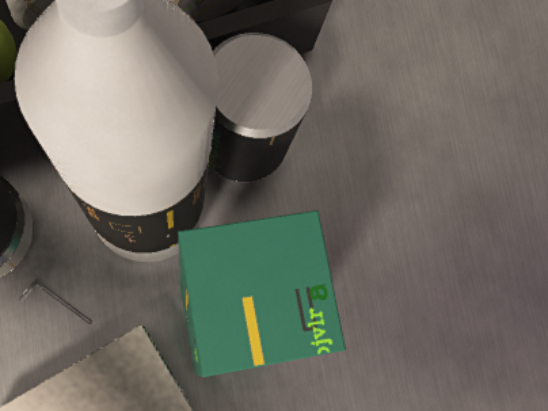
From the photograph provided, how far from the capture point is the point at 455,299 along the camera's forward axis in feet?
1.735

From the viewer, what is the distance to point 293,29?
0.513m

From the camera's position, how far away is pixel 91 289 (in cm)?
49.0

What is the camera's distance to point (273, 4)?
0.487 m

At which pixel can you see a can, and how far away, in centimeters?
[257,105], 42.8 centimeters

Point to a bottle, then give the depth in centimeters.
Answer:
[120,95], 24.9 centimeters

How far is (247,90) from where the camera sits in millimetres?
429

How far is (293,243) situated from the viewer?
12.22 inches
